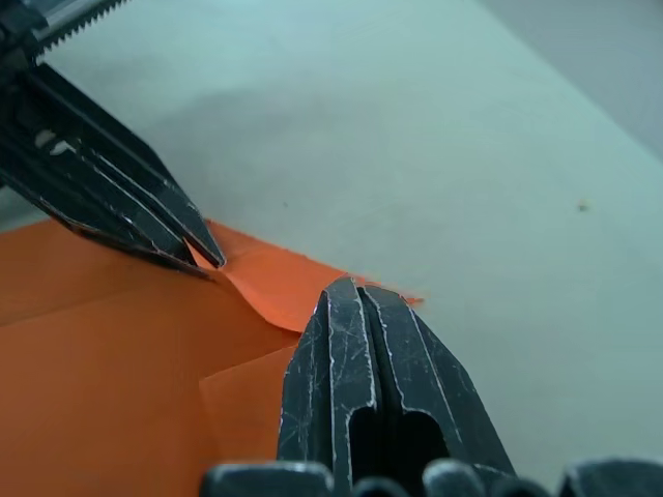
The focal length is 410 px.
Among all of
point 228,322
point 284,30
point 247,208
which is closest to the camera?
point 228,322

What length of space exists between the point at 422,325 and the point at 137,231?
0.093 meters

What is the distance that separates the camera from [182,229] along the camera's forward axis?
5.16 inches

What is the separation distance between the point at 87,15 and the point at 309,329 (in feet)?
0.430

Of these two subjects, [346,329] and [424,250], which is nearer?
[346,329]

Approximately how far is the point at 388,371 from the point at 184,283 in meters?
0.082

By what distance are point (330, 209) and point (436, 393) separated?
0.329 feet

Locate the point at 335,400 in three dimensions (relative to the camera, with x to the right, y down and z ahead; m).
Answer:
(0.000, 0.023, 0.060)

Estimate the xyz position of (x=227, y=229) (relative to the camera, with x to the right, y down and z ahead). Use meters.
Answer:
(-0.037, -0.006, 0.145)

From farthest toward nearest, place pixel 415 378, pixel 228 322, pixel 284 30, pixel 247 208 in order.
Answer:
pixel 284 30
pixel 247 208
pixel 228 322
pixel 415 378

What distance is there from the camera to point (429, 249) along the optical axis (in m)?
0.148

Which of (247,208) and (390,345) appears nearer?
(390,345)

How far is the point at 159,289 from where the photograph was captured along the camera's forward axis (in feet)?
0.404

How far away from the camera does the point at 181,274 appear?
0.128 meters

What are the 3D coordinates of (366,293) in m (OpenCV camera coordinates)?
(0.007, 0.010, 0.083)

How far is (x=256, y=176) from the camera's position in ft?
0.517

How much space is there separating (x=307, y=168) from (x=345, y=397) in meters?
0.117

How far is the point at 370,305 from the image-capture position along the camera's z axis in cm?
7.9

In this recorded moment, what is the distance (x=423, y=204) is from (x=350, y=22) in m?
0.140

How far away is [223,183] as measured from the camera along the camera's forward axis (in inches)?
6.04

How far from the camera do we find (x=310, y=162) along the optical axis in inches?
6.53

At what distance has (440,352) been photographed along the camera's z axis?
6.8 cm

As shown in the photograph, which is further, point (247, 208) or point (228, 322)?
point (247, 208)
